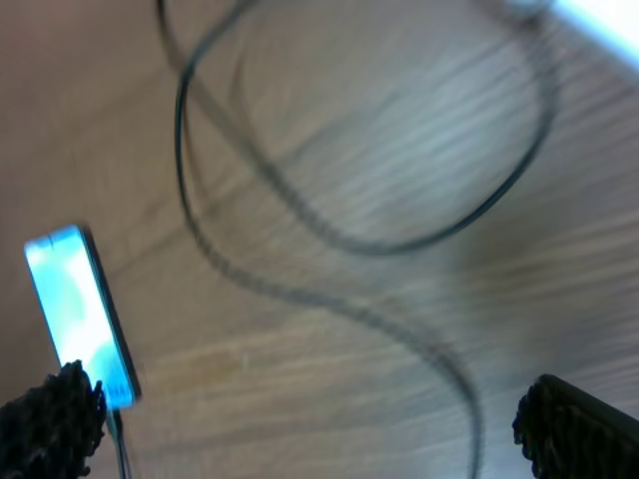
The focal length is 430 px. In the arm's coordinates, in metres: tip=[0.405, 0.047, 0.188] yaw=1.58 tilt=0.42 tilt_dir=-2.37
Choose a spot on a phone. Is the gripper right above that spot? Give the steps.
Phone: pixel (63, 258)
Spot straight below the gripper: (412, 254)
Error right in the image: about -0.294 m
Error up in the image: about -0.020 m
Image right, in the arm's axes = (cos(yaw), sin(yaw)) = (cos(1.58), sin(1.58)) = (-0.009, 1.000)
Image up, in the arm's axes = (-sin(yaw), cos(yaw)) = (-1.000, -0.009)
Move = error right * image right + error up * image up = -0.294 * (-0.009, 1.000) + (-0.020) * (-1.000, -0.009) = (0.023, -0.294) m
Goal = tip + move = (0.405, 0.047) + (0.023, -0.294) = (0.428, -0.247) m
Length of the move = sqrt(0.023^2 + (-0.294)^2) = 0.295 m
Lined up (within 0.02 m)? 0.295 >= 0.02, so no
